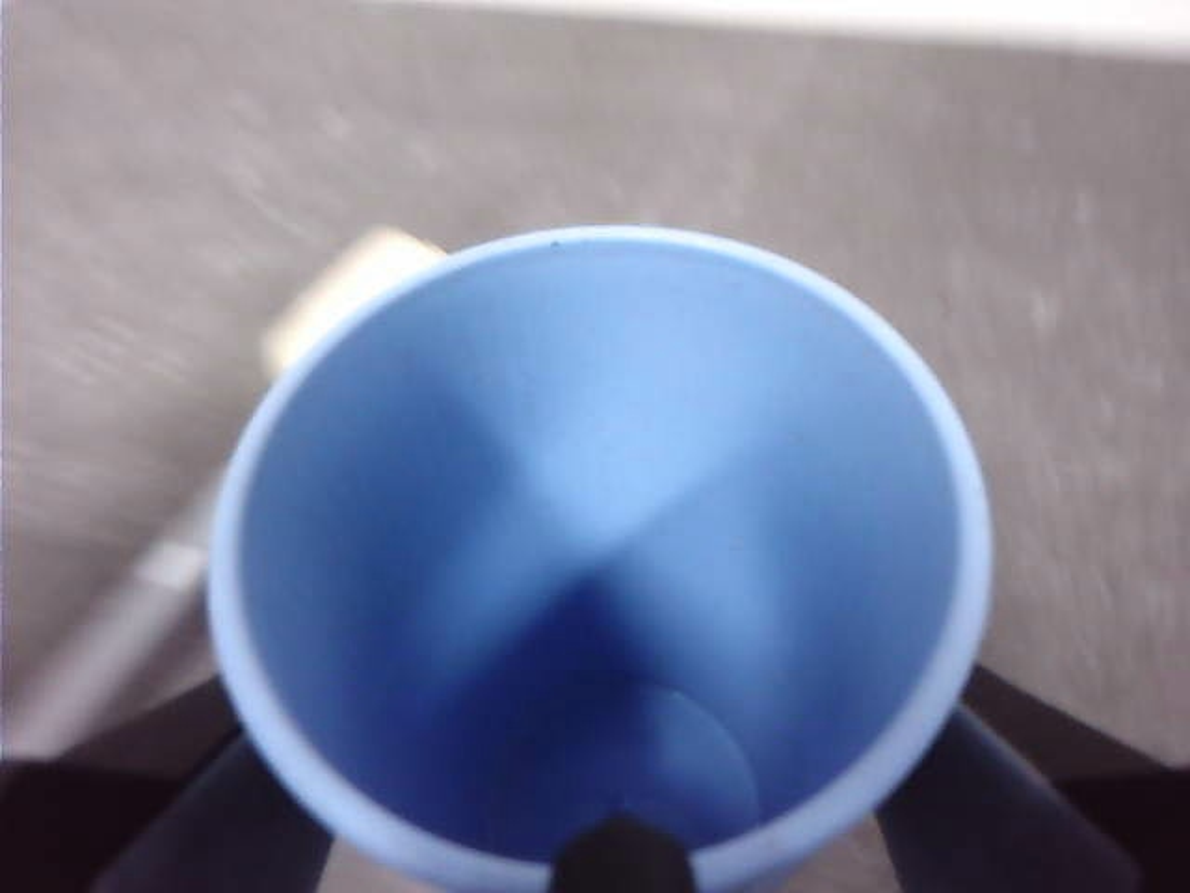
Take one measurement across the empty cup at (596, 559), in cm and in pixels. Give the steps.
True size: about 7.0 cm
Edge pixels: (212, 559), (990, 559)
Size in the image = 990 - 212 = 778 px
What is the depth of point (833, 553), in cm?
10.7
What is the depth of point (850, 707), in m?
0.10
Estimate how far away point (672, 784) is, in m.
0.15
